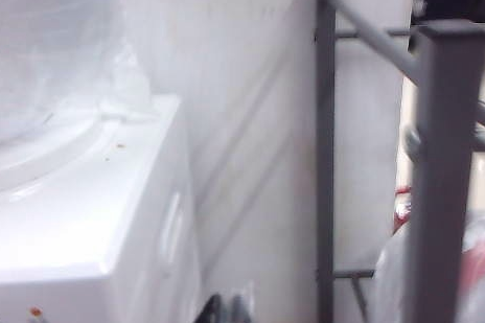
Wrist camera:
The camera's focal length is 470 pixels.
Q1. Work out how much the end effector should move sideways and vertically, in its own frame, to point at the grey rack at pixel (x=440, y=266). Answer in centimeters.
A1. right: 8 / down: 8

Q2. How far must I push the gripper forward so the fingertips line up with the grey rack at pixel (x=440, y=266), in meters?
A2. 0.07

